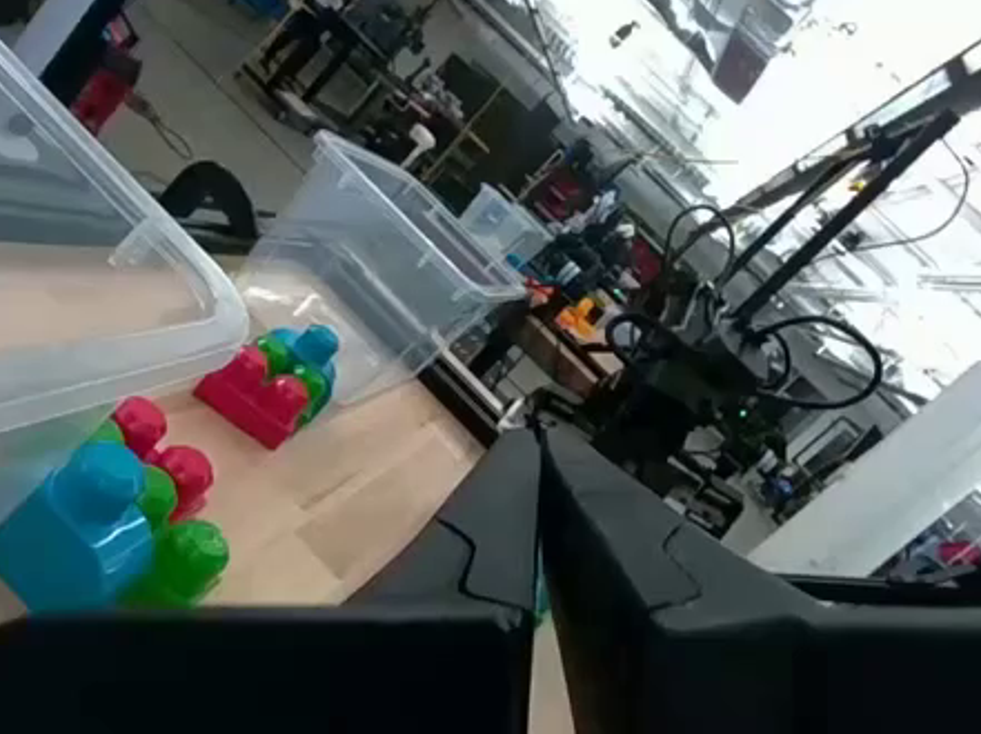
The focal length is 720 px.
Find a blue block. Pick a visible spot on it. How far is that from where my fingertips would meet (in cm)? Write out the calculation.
Where the fingertips would meet: at (543, 465), depth ≈ 11.0 cm
Blue block: at (67, 552), depth ≈ 25.1 cm
Forward = object depth - fingertip depth = 25.1 - 11.0 = 14.1 cm
Right of the fingertips ≈ -15.3 cm
Down from the fingertips ≈ 5.6 cm
Distance = sqrt(forward^2 + right^2 + down^2) = sqrt(14.1^2 + (-15.3)^2 + 5.6^2) = 21.5 cm
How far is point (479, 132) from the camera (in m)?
5.392
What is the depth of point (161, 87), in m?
3.942
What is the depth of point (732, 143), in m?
5.135
